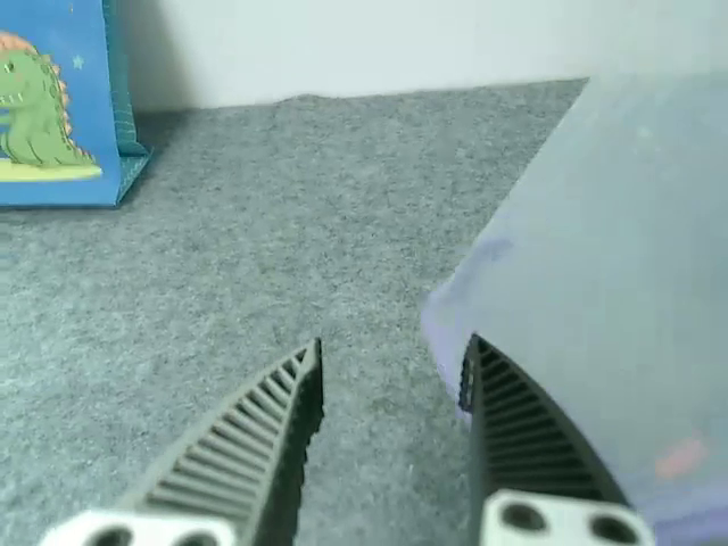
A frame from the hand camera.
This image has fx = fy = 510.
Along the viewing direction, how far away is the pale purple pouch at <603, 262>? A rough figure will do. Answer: That's 0.31 m.
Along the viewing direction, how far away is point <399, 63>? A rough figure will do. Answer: That's 0.47 m.
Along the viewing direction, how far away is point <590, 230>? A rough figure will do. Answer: That's 0.33 m.
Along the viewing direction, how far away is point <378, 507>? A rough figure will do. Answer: That's 0.24 m.
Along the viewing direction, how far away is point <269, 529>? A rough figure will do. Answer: That's 0.08 m.
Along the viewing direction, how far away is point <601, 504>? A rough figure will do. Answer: That's 0.08 m.
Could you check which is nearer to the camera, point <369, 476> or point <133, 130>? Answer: Closer: point <369, 476>
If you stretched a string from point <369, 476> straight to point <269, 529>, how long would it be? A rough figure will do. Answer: My estimate is 0.18 m.
